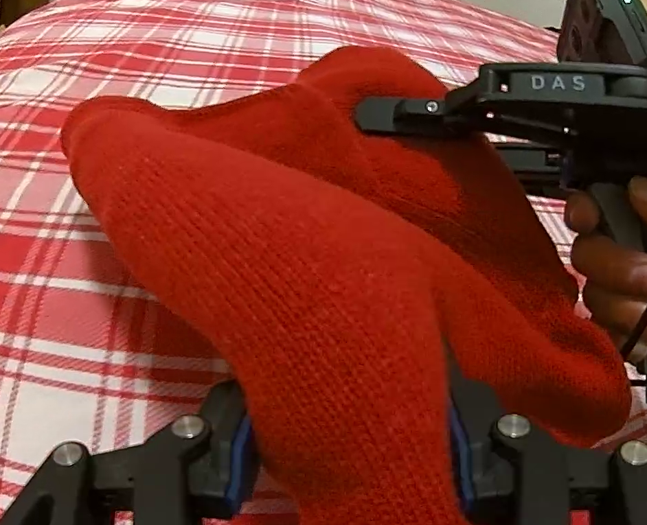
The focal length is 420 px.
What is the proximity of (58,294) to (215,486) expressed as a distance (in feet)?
0.58

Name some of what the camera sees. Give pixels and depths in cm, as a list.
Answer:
- bed (20,211): 22.5 cm

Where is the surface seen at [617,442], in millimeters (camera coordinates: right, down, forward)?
(172, 112, 188)

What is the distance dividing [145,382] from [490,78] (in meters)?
0.19

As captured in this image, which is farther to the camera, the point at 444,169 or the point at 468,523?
the point at 444,169

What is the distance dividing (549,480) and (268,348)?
63mm

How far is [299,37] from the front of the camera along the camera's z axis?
1.762 feet

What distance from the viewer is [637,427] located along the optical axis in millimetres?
196

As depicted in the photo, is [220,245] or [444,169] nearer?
[220,245]

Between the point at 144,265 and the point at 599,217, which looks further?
the point at 599,217

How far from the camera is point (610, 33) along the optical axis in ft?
0.42

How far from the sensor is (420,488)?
0.07 meters

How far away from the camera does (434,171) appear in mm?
171

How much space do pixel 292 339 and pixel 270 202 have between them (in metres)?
0.04

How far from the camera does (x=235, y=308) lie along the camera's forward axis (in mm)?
93

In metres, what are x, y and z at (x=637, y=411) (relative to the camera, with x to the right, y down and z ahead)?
(0.202, 0.102, 0.204)

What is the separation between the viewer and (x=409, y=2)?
3.108ft

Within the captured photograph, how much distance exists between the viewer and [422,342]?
0.09 metres
